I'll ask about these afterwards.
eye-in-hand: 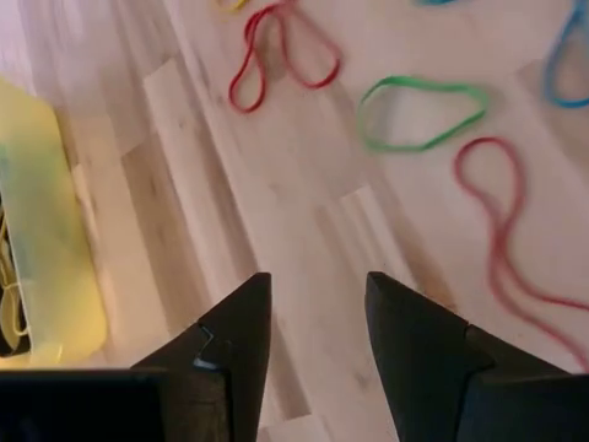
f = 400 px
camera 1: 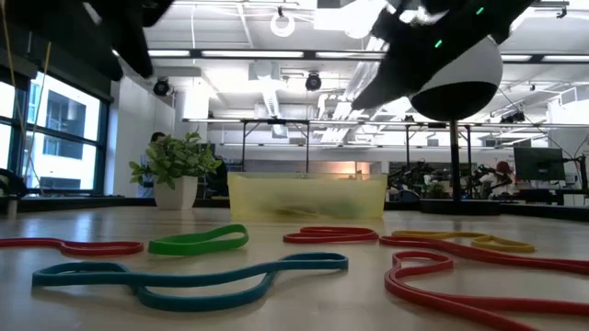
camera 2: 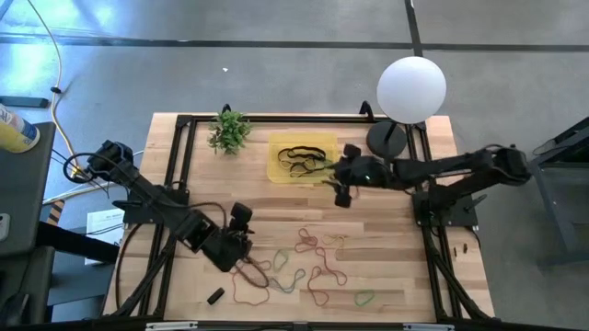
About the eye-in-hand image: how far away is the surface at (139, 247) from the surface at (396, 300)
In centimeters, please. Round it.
25 cm

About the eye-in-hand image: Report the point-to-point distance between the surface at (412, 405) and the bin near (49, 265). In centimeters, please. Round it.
29 cm

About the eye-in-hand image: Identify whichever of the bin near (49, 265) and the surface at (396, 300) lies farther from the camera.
The bin near (49, 265)

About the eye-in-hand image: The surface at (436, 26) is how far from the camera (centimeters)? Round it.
22 cm

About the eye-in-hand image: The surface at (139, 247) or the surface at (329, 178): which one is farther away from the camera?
The surface at (139, 247)

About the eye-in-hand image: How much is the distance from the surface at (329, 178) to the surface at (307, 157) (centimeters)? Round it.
2 cm

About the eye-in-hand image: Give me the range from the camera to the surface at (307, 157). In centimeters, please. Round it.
25 cm

